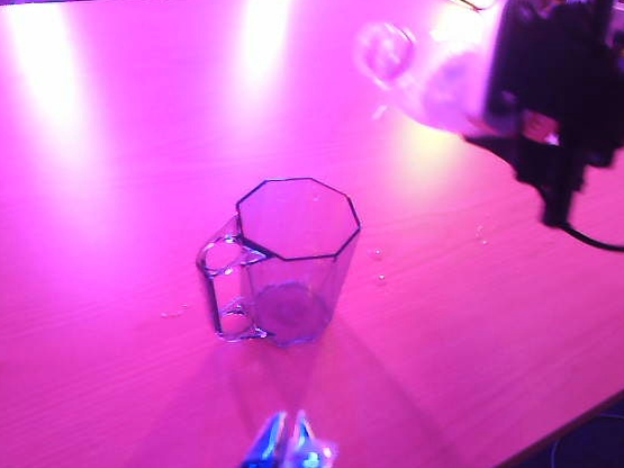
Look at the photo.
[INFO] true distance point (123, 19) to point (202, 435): 64 centimeters
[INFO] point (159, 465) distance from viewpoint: 31 centimeters
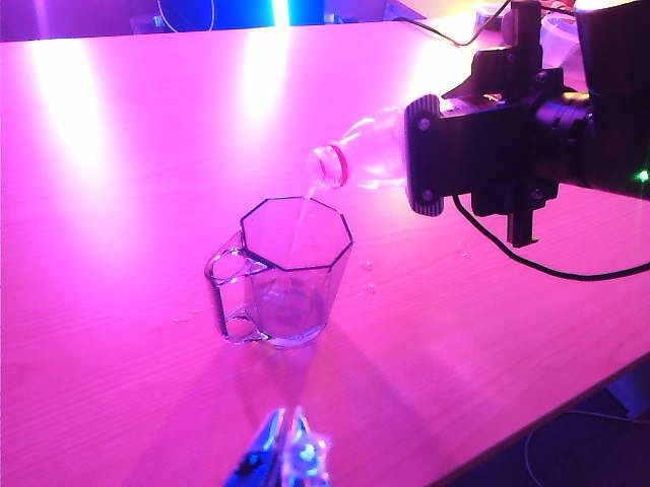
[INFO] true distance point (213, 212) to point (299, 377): 21 centimeters
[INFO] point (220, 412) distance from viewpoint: 33 centimeters
